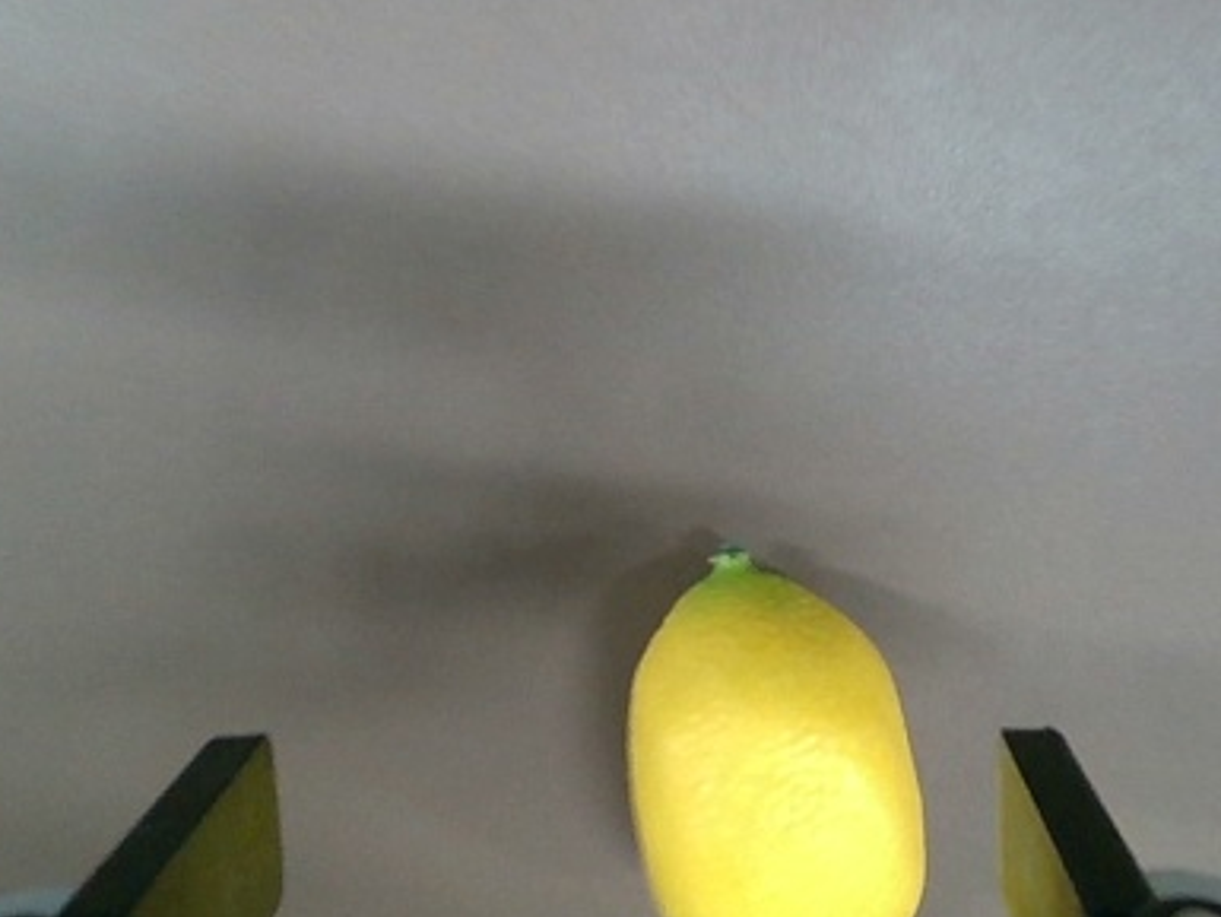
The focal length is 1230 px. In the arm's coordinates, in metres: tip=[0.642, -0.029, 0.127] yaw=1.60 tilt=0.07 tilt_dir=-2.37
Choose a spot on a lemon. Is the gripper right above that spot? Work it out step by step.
Lemon: at (772, 778)
Going straight down, the gripper lands at: (695, 514)
Error right in the picture ≈ 0.018 m
Error up in the picture ≈ -0.038 m
Picture right, in the arm's axes = (cos(yaw), sin(yaw)) = (cos(1.60), sin(1.60)) = (-0.029, 1.000)
Picture up, in the arm's axes = (-sin(yaw), cos(yaw)) = (-1.000, -0.029)
Move = error right × picture right + error up × picture up = 0.018 × (-0.029, 1.000) + (-0.038) × (-1.000, -0.029) = (0.037, 0.019) m
Target = tip + move = (0.642, -0.029) + (0.037, 0.019) = (0.679, -0.010) m
Distance to move = √(0.037² + 0.019²) = 0.042 m
Lined up (within 0.02 m)? 0.042 ≥ 0.02, so no
